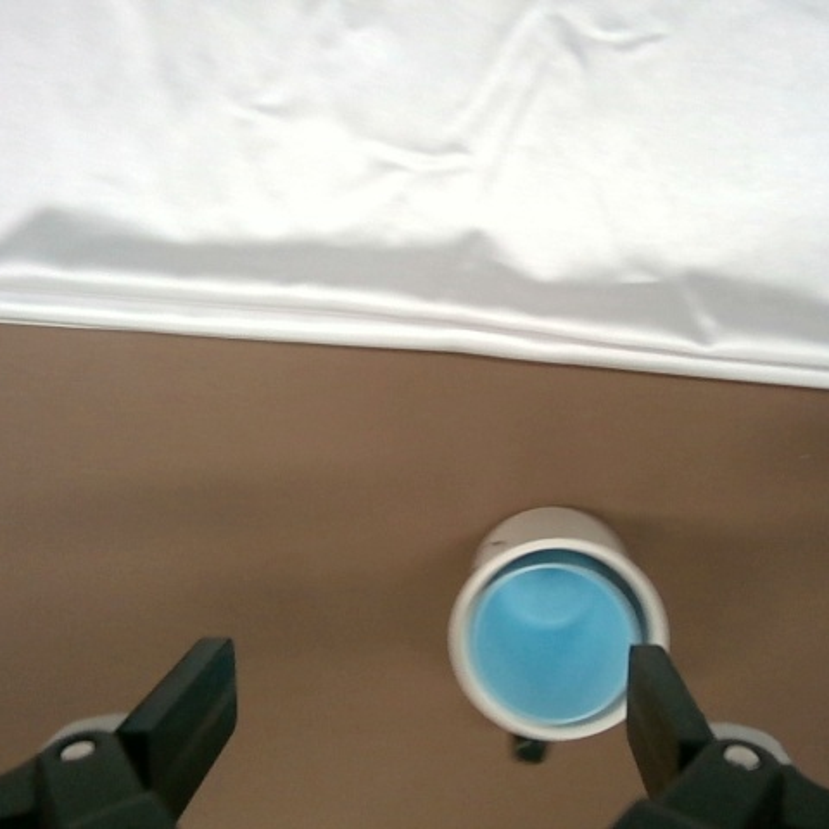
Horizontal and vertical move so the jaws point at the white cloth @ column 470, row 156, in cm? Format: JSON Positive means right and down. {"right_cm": 0.7, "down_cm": -18.7}
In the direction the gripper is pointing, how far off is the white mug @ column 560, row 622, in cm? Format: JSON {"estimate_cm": 19.3}
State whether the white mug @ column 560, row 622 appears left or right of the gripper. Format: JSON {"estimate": "right"}
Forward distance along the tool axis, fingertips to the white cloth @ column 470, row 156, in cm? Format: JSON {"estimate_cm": 21.2}
